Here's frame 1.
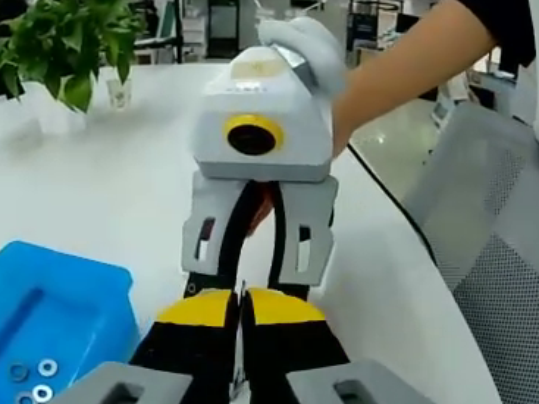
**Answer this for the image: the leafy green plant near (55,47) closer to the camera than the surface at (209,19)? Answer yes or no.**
Yes.

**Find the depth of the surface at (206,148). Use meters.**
Approximately 0.152 m.

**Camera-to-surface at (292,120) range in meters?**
Approximately 0.134 m.

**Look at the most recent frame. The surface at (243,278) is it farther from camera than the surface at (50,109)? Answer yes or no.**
No.

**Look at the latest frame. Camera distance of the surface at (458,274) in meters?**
Approximately 0.287 m.

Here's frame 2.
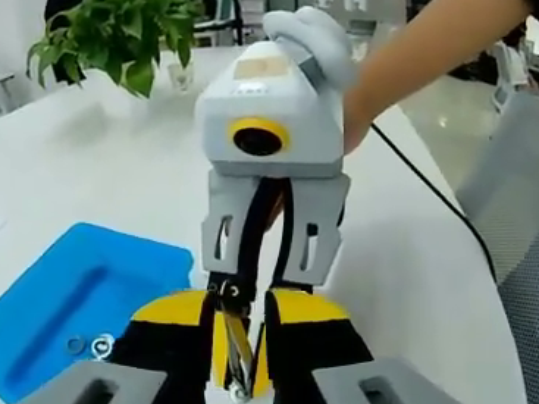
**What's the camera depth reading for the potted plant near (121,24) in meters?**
Approximately 0.438 m.

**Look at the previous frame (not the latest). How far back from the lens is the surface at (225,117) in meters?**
Approximately 0.132 m.

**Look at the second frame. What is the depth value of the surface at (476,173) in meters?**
Approximately 0.338 m.

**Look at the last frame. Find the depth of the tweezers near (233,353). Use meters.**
Approximately 0.148 m.

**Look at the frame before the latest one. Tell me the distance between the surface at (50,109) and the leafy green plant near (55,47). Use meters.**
Approximately 0.170 m.

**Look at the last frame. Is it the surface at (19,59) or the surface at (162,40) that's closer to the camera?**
The surface at (162,40).

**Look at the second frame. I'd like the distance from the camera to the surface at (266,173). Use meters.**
Approximately 0.173 m.

